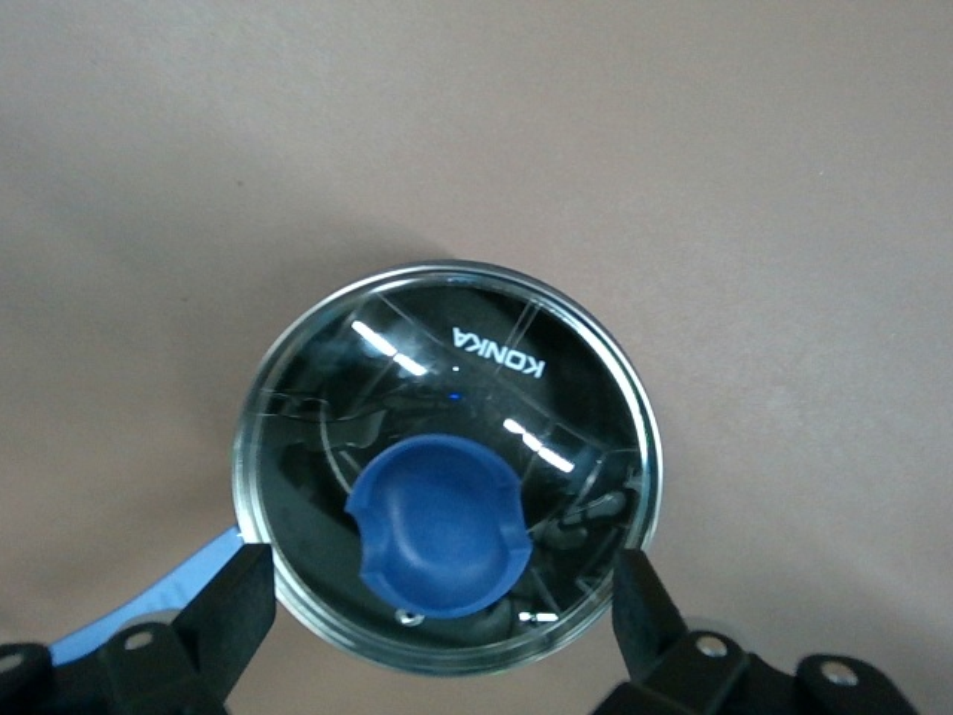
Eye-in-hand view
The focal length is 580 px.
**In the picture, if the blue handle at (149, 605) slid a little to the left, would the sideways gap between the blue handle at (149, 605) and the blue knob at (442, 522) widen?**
yes

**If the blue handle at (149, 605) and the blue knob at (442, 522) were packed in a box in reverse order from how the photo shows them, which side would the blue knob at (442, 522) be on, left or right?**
left

